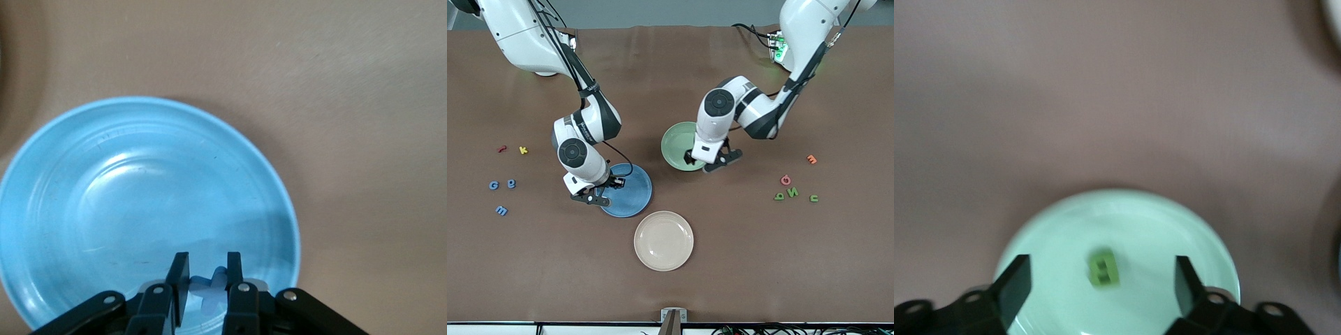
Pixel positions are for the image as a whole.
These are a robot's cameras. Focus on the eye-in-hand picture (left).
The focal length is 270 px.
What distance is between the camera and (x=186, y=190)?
0.18 m

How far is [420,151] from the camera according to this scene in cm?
18.1

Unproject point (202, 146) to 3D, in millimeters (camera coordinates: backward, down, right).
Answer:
(-176, -14, -14)

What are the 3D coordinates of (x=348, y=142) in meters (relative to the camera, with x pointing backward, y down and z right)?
(-0.181, -0.018, 0.083)

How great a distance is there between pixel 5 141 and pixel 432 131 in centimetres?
29.4

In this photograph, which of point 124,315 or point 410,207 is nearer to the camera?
point 124,315

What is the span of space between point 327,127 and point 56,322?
0.571 feet

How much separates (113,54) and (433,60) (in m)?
0.20

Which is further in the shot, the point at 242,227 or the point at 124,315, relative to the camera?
the point at 242,227

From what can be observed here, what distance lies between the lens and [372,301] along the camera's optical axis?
7.98 inches

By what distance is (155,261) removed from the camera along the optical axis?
7.71 inches

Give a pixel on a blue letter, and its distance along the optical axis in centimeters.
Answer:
(209, 289), 14.9 centimeters

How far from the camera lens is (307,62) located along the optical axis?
17.2 cm

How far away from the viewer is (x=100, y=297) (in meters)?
0.11

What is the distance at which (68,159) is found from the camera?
17.9 cm

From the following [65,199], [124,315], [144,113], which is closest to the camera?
[124,315]

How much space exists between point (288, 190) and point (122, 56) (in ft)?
0.47

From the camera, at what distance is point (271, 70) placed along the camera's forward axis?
174 mm
